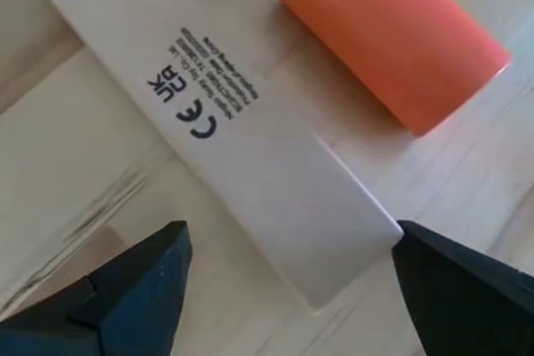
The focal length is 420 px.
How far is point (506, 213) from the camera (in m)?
0.12
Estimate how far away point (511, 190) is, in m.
0.12
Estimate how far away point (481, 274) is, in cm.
7.5
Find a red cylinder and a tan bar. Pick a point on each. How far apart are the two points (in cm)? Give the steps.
Red cylinder: pixel (388, 29), depth ≈ 9.6 cm
Tan bar: pixel (219, 128), depth ≈ 10.5 cm
Offset across the image ≈ 4.6 cm
Depth offset = 10.5 − 9.6 = 0.9 cm
Straight-line distance = √(offset across the image² + depth offset²) = √(4.6² + 0.9²) = 4.7 cm
